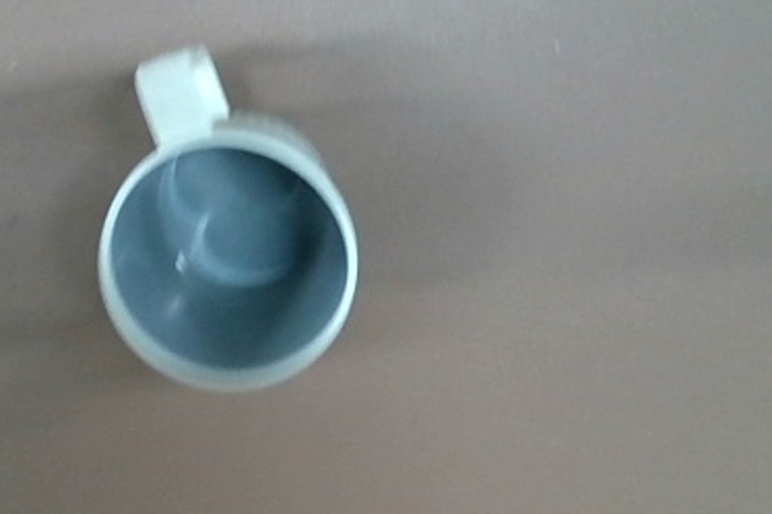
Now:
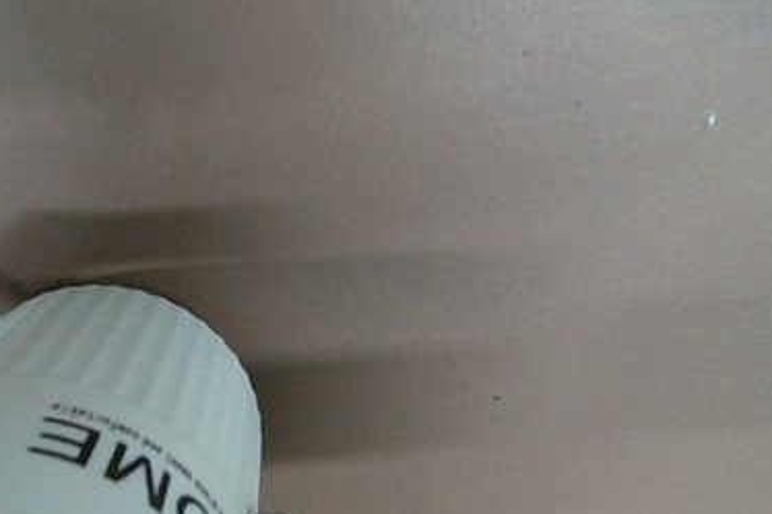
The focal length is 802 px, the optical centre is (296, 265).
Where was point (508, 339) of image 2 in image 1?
[463, 181]
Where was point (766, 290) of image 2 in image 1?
[611, 140]
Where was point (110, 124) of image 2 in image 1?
[226, 64]
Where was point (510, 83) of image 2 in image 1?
[450, 27]
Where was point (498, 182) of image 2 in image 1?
[448, 84]
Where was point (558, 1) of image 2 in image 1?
out of view
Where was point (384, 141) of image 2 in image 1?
[382, 64]
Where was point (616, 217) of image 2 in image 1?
[518, 101]
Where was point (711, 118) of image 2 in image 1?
[565, 40]
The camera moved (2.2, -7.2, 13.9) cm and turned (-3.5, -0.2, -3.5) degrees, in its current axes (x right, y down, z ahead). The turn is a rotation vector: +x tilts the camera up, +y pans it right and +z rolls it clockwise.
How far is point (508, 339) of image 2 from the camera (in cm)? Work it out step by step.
Same point in image 1: (463, 181)
Lens distortion: small
Corrected for the turn = (463, 181) rotated by (3.5, 0.2, 3.5) degrees = (474, 142)
Shift in y = 142 − 339 = -197 px
Pixels from centre = 142 − 265 = -123 px
Depth = (focal length × move down − pixels from centre × move ahead) / shift = (802 × (-7.2) − (-123) × 13.9) / (-197) = (-5774.4 − (-1709.7)) / (-197) = -4064.7 / (-197) = 20.6 cm
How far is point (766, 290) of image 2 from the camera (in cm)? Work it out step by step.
Same point in image 1: (611, 140)
Lens distortion: small
Corrected for the turn = (611, 140) rotated by (3.5, 0.2, 3.5) degrees = (626, 109)
Shift in y = 109 − 290 = -181 px
Pixels from centre = 109 − 265 = -156 px
Depth = (focal length × move down − pixels from centre × move ahead) / shift = (802 × (-7.2) − (-156) × 13.9) / (-181) = (-5774.4 − (-2168.4)) / (-181) = -3606 / (-181) = 19.9 cm
